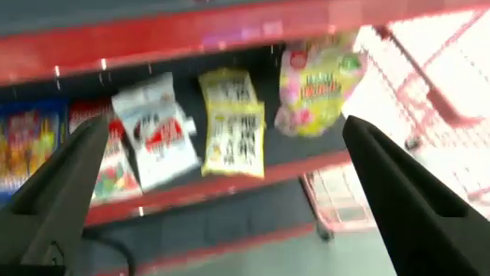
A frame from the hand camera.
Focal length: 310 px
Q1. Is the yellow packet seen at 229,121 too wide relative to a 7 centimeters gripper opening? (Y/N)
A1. Y

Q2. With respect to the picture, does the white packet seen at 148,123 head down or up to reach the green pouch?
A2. Up

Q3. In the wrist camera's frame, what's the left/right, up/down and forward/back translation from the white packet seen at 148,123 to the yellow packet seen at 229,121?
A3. Right: 17.9 centimeters, up: 0.8 centimeters, forward: 3.8 centimeters

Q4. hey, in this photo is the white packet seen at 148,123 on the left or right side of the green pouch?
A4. Left

